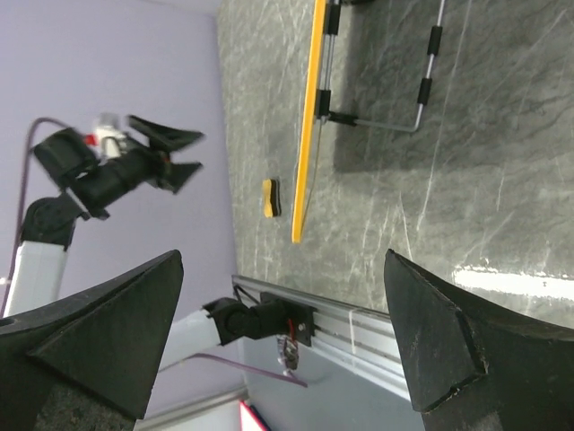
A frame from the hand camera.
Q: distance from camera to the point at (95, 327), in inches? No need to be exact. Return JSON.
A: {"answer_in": 3}
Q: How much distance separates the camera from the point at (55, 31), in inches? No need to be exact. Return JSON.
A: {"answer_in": 31}
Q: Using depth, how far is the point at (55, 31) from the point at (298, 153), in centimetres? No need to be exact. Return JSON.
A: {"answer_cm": 65}
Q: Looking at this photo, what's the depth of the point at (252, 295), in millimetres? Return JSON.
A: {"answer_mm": 833}
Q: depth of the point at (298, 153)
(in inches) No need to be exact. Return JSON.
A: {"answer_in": 24}
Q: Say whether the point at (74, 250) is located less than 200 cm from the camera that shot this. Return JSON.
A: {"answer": true}
